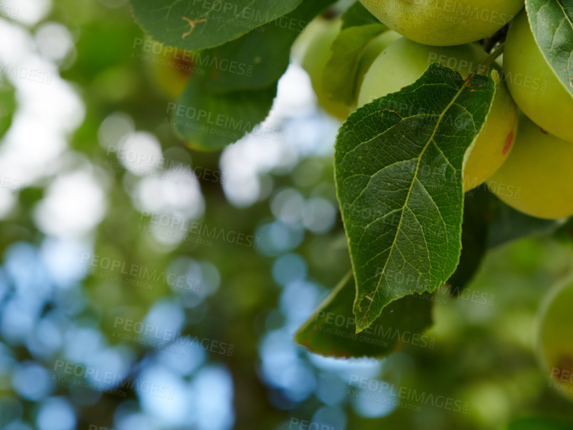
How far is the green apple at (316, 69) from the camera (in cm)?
70.6
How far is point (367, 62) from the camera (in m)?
0.659
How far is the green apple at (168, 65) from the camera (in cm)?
109.7
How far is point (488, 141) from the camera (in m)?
0.610
